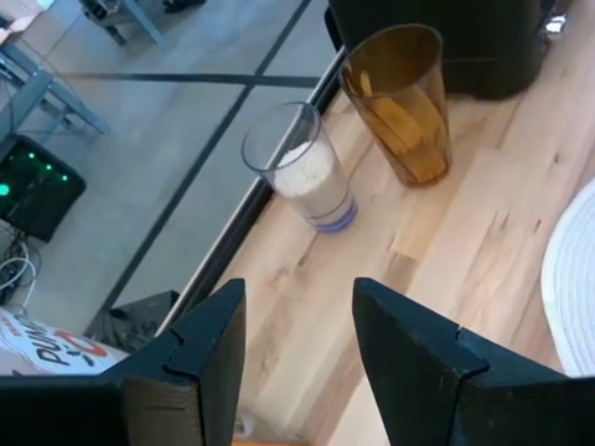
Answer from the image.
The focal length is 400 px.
Q: dist the point at column 445, row 409 to the point at column 103, row 131? [m] Leave out the unit.
A: 3.26
Q: Range to the point at column 522, row 351? [m] Leave out the unit.
A: 0.36
Q: Where along the depth axis is the point at column 445, row 409, counting from the camera? [m] Leave out the unit.
A: 0.06
Q: How far is the point at column 451, row 425 from the point at column 273, row 100? [m] Leave out the unit.
A: 2.17
